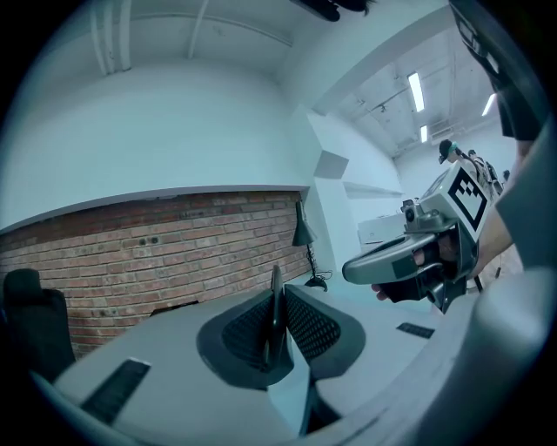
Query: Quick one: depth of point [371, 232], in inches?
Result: 48.1
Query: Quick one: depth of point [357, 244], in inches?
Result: 41.7
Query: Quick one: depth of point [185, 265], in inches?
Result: 23.0
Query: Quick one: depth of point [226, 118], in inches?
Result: 28.6
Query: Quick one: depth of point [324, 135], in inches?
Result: 35.7
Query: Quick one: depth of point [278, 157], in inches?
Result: 35.2
